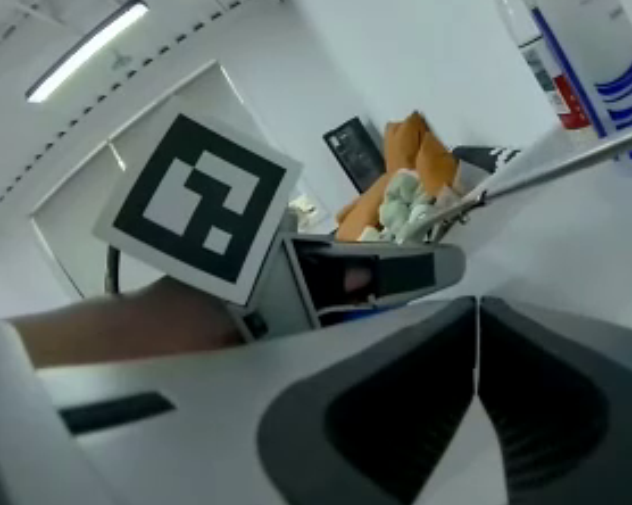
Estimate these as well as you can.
Behind the spot at pixel (417,271), at a greater camera distance, sits the spot at pixel (201,17), by 3.28 m.
Between the spot at pixel (312,187) and the spot at pixel (564,3), the lens is nearest to the spot at pixel (564,3).
Along the camera's viewing axis, the spot at pixel (310,12) is 2.51 m out.
The range from the camera to the spot at pixel (553,98) is 0.22 m.
Seen from the camera, the spot at pixel (348,1) lies at a depth of 1.31 m.
